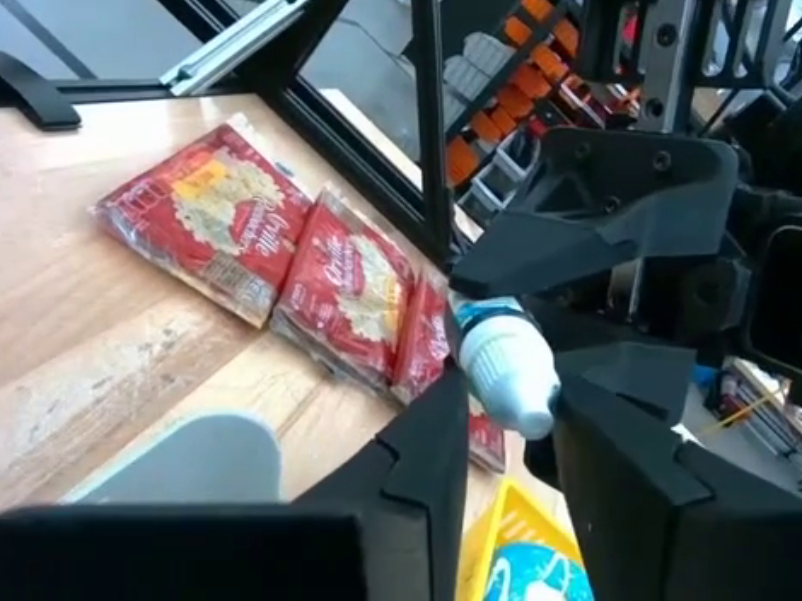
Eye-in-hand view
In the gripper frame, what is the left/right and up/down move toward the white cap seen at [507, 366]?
0.001 m left, then 0.011 m up
